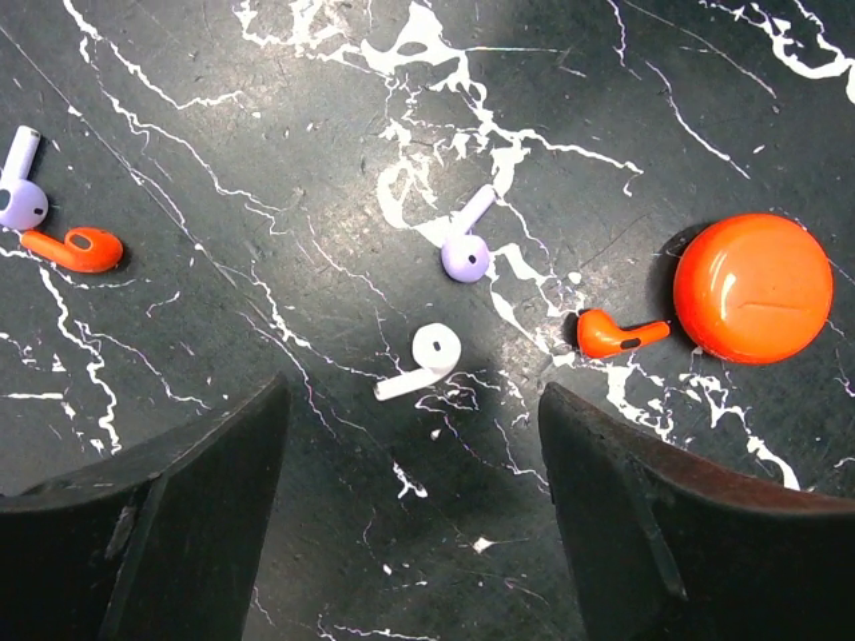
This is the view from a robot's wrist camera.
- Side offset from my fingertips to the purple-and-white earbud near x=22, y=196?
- Left: 11.9cm.
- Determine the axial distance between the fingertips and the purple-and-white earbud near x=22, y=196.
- About 4.9cm.
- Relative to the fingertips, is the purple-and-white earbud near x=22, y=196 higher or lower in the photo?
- Higher.
